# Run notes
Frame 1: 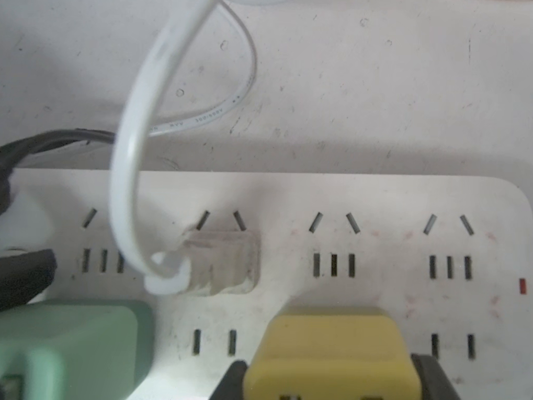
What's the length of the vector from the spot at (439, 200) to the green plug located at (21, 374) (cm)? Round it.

The real-world distance between the spot at (439, 200) and the green plug located at (21, 374) is approximately 15 cm.

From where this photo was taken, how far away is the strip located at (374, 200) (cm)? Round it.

The camera is separated from the strip located at (374, 200) by 14 cm.

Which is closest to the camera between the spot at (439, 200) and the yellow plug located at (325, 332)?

Comparing how far the spot at (439, 200) and the yellow plug located at (325, 332) are from the camera, the nearer is the yellow plug located at (325, 332).

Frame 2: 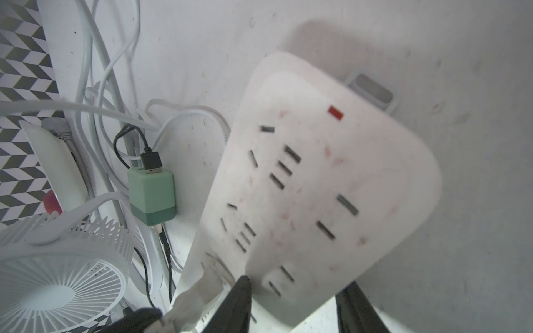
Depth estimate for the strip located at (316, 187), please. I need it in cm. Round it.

The strip located at (316, 187) lies at roughly 7 cm from the camera.

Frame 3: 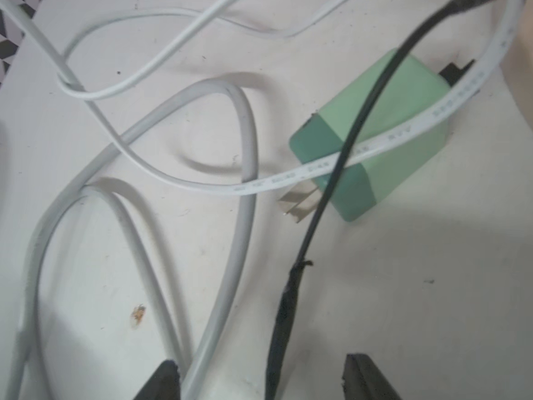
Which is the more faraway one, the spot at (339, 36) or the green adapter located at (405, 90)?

Comparing the green adapter located at (405, 90) and the spot at (339, 36), the more distant object is the spot at (339, 36).

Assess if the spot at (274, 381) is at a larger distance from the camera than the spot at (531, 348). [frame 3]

yes

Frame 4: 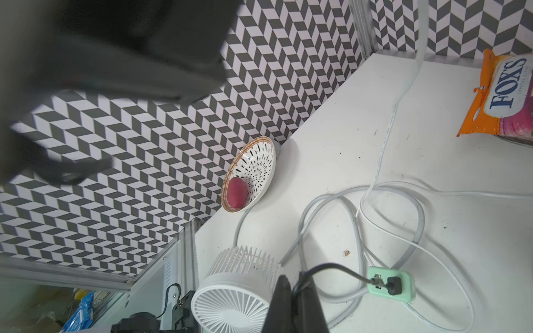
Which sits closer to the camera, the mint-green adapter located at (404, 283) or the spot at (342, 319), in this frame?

Of the mint-green adapter located at (404, 283) and the spot at (342, 319), the one in front from the camera's view is the mint-green adapter located at (404, 283).

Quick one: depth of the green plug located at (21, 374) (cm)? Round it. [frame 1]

The picture puts the green plug located at (21, 374) at a depth of 10 cm.

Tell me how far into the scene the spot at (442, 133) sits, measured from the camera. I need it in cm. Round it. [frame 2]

The spot at (442, 133) has a depth from the camera of 6 cm.

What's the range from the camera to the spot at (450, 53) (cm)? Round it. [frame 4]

The estimated depth of the spot at (450, 53) from the camera is 36 cm.

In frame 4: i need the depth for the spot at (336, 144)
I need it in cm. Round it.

Measured from the camera, the spot at (336, 144) is 40 cm away.

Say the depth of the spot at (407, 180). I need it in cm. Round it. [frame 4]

The z-distance from the camera to the spot at (407, 180) is 29 cm.

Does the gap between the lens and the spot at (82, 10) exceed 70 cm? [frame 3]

no

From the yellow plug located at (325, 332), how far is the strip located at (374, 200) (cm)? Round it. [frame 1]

The yellow plug located at (325, 332) and the strip located at (374, 200) are 5 cm apart.

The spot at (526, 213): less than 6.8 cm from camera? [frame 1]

no

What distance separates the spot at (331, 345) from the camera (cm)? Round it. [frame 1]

Along the camera's viewing axis, the spot at (331, 345) is 10 cm out.

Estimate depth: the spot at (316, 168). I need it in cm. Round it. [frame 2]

The distance between the camera and the spot at (316, 168) comes out to 7 cm.

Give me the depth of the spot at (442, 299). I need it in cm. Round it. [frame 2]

Along the camera's viewing axis, the spot at (442, 299) is 7 cm out.

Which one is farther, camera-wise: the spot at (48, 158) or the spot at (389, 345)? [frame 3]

Of the spot at (48, 158) and the spot at (389, 345), the more distant from the viewpoint is the spot at (48, 158).

